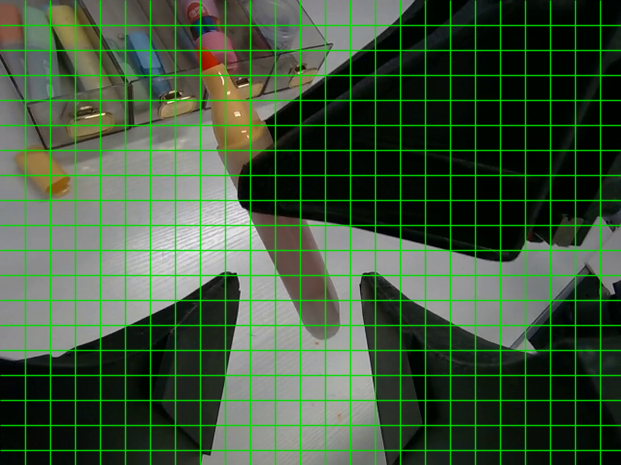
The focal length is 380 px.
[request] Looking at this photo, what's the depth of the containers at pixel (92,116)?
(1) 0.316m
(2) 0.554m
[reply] (1) 0.316m
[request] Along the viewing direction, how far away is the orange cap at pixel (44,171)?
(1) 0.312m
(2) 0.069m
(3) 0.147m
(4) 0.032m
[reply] (1) 0.312m
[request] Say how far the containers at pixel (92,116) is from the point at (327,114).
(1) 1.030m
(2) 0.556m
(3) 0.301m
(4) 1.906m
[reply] (3) 0.301m
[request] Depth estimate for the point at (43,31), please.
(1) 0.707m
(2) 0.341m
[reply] (2) 0.341m
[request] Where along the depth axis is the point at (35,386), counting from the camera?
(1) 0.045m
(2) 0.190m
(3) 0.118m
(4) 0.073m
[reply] (1) 0.045m
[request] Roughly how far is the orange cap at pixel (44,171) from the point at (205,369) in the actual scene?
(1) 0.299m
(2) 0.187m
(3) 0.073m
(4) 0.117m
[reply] (1) 0.299m
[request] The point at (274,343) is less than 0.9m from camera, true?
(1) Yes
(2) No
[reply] (1) Yes
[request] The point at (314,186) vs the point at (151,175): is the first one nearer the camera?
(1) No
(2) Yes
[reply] (2) Yes
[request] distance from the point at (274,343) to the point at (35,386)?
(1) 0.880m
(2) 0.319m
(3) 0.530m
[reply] (2) 0.319m
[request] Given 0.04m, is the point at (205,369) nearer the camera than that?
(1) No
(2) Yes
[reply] (1) No
